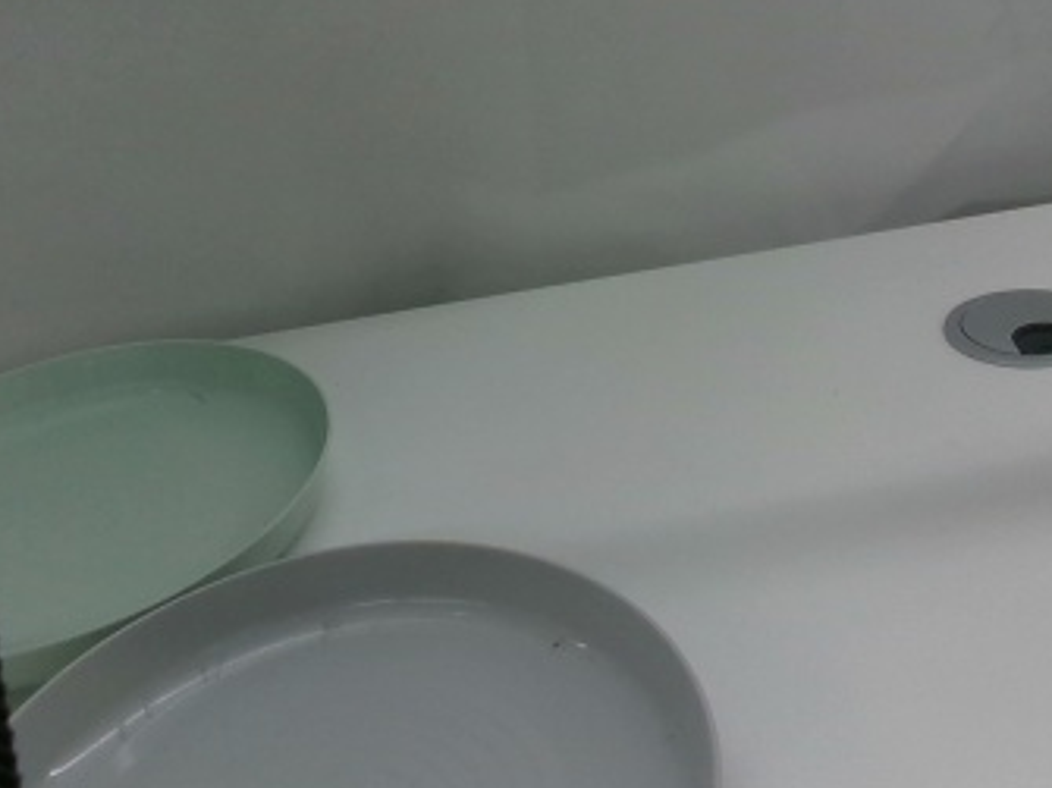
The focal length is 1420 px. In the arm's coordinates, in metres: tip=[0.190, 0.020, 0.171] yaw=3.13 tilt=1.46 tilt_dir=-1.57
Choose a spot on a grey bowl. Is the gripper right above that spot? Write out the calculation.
Grey bowl: at (390, 717)
Spot straight below the gripper: below the image
Gap right in the image ≈ -0.057 m
Gap up in the image ≈ 0.195 m
Image right, in the arm's axes = (cos(yaw), sin(yaw)) = (cos(3.13), sin(3.13)) = (-1.000, 0.012)
Image up, in the arm's axes = (-sin(yaw), cos(yaw)) = (-0.012, -1.000)
Move = gap right × image right + gap up × image up = -0.057 × (-1.000, 0.012) + 0.195 × (-0.012, -1.000) = (0.055, -0.196) m
Goal = tip + move = (0.190, 0.020) + (0.055, -0.196) = (0.245, -0.176) m
Distance to move = √(0.055² + (-0.196)²) = 0.204 m
Lined up (within 0.02 m)? 0.204 ≥ 0.02, so no
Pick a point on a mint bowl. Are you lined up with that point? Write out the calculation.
Mint bowl: at (45, 497)
Spot straight below the gripper: below the image
Gap right in the image ≈ -0.196 m
Gap up in the image ≈ 0.337 m
Image right, in the arm's axes = (cos(yaw), sin(yaw)) = (cos(3.13), sin(3.13)) = (-1.000, 0.012)
Image up, in the arm's axes = (-sin(yaw), cos(yaw)) = (-0.012, -1.000)
Move = gap right × image right + gap up × image up = -0.196 × (-1.000, 0.012) + 0.337 × (-0.012, -1.000) = (0.192, -0.339) m
Goal = tip + move = (0.190, 0.020) + (0.192, -0.339) = (0.382, -0.319) m
Distance to move = √(0.192² + (-0.339)²) = 0.390 m
Lined up (within 0.02 m)? 0.390 ≥ 0.02, so no
